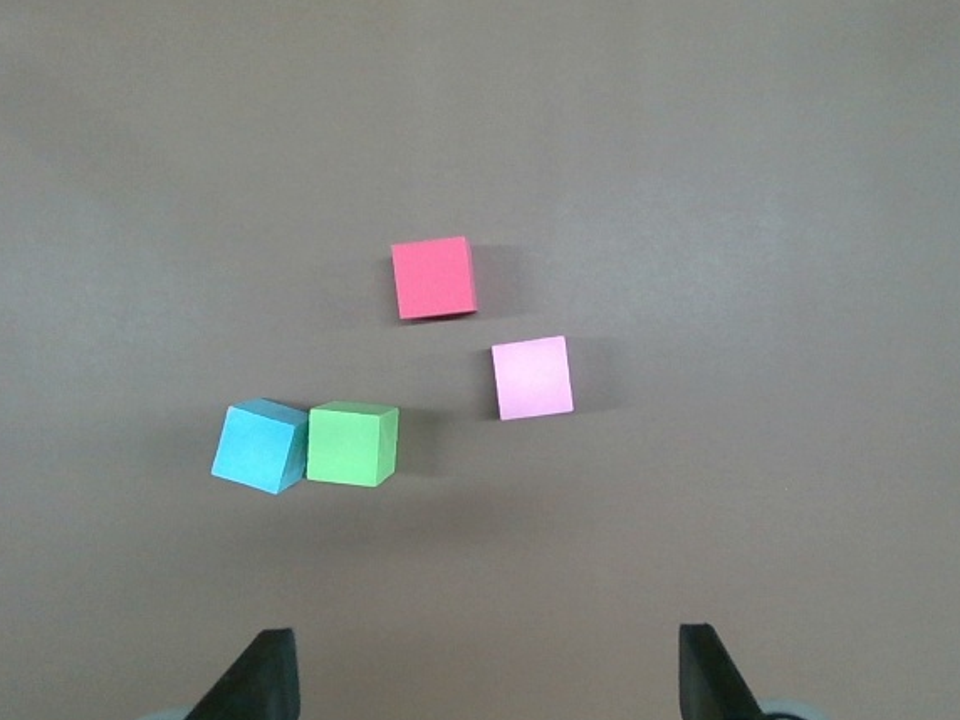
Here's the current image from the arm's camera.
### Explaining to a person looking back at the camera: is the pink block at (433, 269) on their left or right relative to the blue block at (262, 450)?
Left

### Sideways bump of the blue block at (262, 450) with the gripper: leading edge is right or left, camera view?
Left

